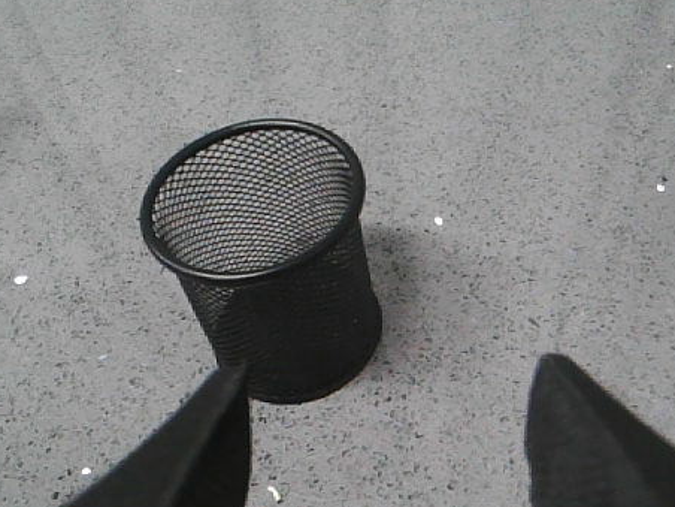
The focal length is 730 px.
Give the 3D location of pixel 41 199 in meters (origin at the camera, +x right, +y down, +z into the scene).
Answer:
(-0.178, -0.033, 0.459)

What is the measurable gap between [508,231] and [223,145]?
15.7cm

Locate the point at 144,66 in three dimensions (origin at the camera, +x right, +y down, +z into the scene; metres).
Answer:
(-0.140, -0.136, 0.540)

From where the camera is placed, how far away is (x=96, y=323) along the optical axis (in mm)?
387

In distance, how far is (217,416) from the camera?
0.315 feet

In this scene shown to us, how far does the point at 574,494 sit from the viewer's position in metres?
0.092

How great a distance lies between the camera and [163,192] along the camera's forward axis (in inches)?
12.15

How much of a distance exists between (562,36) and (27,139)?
36.7 centimetres

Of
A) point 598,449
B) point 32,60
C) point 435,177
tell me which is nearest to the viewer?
point 598,449

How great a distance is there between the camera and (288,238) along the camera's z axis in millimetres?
365

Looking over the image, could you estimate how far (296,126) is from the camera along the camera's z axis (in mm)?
317

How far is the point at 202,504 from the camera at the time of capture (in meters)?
0.088

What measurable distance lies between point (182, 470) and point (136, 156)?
0.412 m

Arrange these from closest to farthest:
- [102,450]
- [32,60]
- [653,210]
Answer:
1. [102,450]
2. [653,210]
3. [32,60]

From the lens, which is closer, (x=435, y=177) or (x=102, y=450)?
(x=102, y=450)

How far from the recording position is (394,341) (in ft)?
1.151

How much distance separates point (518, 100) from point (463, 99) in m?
0.035

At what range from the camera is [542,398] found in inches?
4.05

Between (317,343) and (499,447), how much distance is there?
0.288ft

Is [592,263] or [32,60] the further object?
[32,60]

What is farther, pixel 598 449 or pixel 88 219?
pixel 88 219

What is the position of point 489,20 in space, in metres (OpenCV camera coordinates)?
(0.109, -0.168, 0.514)

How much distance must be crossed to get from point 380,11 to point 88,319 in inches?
12.16
